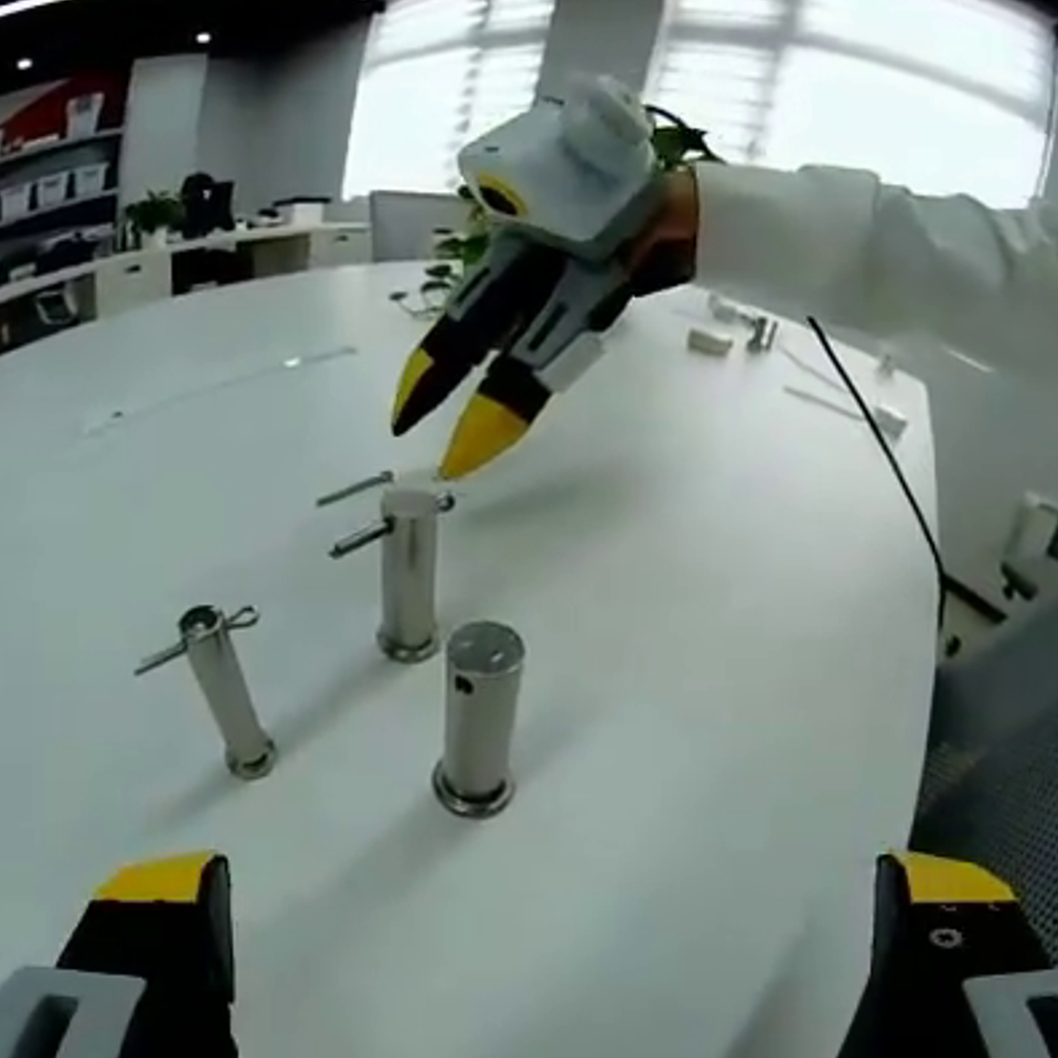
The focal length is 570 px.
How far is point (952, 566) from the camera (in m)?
1.920
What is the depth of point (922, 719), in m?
0.240
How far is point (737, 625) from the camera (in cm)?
27.2
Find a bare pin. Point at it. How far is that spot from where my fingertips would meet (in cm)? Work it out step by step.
Where the fingertips would meet: at (558, 881), depth ≈ 11.6 cm
Bare pin: at (480, 719), depth ≈ 14.6 cm
Ahead = object depth − fingertip depth = 14.6 − 11.6 = 3.0 cm
Right of the fingertips ≈ -2.0 cm
Down from the fingertips ≈ -3.2 cm
Straight-line distance = √(ahead² + right² + down²) = √(3.0² + (-2.0)² + (-3.2)²) = 4.8 cm
